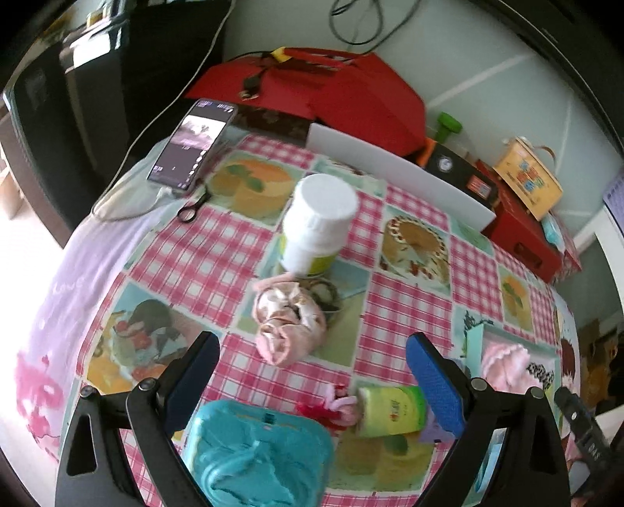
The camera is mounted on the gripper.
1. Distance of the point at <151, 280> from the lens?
About 204 mm
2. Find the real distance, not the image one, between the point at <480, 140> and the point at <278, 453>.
About 803 mm
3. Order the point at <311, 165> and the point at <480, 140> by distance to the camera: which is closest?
The point at <311, 165>
